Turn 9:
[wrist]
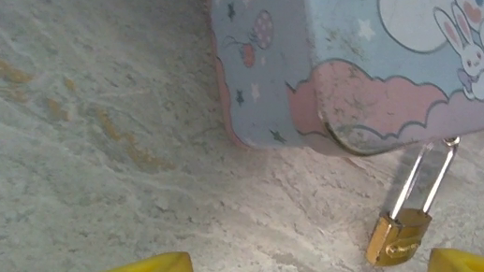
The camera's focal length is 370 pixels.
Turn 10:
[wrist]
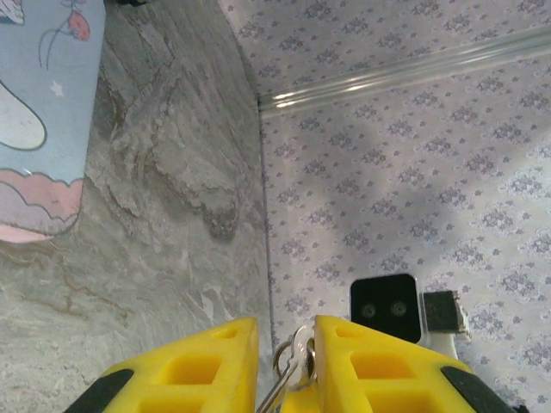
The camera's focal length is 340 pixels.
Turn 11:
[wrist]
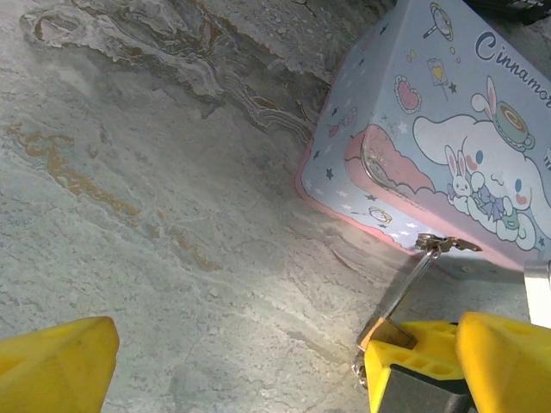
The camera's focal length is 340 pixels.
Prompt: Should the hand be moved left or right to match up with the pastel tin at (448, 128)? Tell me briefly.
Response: Aligning the TCP with the pastel tin at (448, 128) requires a shift to the right.

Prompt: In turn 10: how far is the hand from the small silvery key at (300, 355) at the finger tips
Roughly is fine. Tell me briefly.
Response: The small silvery key at (300, 355) sits 14 millimeters from the gripper's fingertips.

